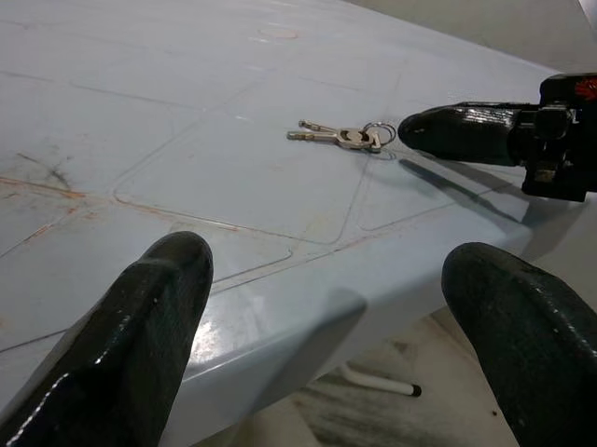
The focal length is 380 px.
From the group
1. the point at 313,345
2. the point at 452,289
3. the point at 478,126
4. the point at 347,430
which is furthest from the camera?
the point at 347,430

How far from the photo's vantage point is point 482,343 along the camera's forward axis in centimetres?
8.4

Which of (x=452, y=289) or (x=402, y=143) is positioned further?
(x=402, y=143)

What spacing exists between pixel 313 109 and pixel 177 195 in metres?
0.140

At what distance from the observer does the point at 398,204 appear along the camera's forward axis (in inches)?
7.41

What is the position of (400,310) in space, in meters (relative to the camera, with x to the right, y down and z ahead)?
(0.040, 0.037, 0.157)

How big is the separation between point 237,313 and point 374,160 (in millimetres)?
135

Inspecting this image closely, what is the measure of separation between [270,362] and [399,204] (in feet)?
0.343

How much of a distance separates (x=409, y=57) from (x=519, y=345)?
0.453 m

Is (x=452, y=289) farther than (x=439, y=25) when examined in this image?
No

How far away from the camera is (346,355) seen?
0.153 meters

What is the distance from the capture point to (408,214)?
0.599ft

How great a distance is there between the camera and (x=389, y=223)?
6.85 inches

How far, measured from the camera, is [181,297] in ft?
0.254

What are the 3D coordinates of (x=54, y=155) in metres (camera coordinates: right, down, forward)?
(-0.118, -0.031, 0.176)

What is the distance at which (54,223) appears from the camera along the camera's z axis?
141 mm

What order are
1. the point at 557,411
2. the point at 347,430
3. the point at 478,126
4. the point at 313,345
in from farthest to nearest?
the point at 347,430
the point at 478,126
the point at 313,345
the point at 557,411

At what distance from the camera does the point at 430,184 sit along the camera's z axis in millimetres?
209

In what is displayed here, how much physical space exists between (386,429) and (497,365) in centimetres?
88.4

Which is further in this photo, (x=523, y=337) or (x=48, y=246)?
(x=48, y=246)

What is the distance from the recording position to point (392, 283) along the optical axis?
14.6 centimetres

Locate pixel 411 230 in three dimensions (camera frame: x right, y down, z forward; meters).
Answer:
(0.049, 0.004, 0.173)

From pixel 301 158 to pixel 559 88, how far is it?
0.132 m
